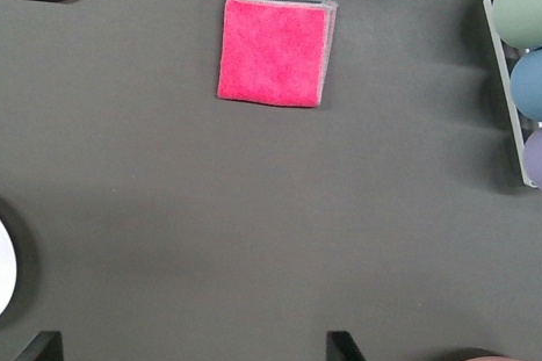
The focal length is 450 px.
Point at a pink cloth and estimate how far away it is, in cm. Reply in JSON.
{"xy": [275, 38], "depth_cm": 50.8}
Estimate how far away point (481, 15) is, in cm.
49.3
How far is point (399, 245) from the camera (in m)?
0.556
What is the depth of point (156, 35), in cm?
53.4
